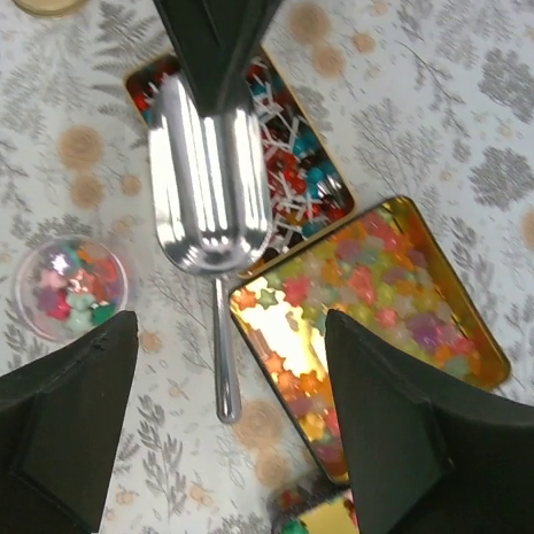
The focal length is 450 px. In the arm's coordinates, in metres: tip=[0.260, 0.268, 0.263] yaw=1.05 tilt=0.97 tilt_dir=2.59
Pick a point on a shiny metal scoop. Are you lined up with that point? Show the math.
Shiny metal scoop: pixel (208, 171)
Going straight down, the gripper lands at: (229, 318)
Error right in the image: about -0.009 m
Error up in the image: about 0.068 m
Image right, in the arm's axes = (cos(yaw), sin(yaw)) = (cos(1.05), sin(1.05)) = (0.498, 0.867)
Image up, in the arm's axes = (-sin(yaw), cos(yaw)) = (-0.867, 0.498)
Move = error right * image right + error up * image up = -0.009 * (0.498, 0.867) + 0.068 * (-0.867, 0.498) = (-0.063, 0.026) m
New position = tip + move = (0.260, 0.268) + (-0.063, 0.026) = (0.197, 0.294) m
Distance to move = sqrt((-0.063)^2 + 0.026^2) = 0.068 m
Lined up (within 0.02 m)? 0.068 >= 0.02, so no
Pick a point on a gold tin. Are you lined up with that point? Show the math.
Gold tin: pixel (55, 0)
Going straight down, the gripper lands at: (229, 318)
Error right in the image: about -0.151 m
Error up in the image: about 0.278 m
Image right, in the arm's axes = (cos(yaw), sin(yaw)) = (cos(1.05), sin(1.05)) = (0.498, 0.867)
Image up, in the arm's axes = (-sin(yaw), cos(yaw)) = (-0.867, 0.498)
Move = error right * image right + error up * image up = -0.151 * (0.498, 0.867) + 0.278 * (-0.867, 0.498) = (-0.316, 0.008) m
New position = tip + move = (0.260, 0.268) + (-0.316, 0.008) = (-0.056, 0.276) m
Distance to move = sqrt((-0.316)^2 + 0.008^2) = 0.316 m
Lined up (within 0.02 m)? 0.316 >= 0.02, so no
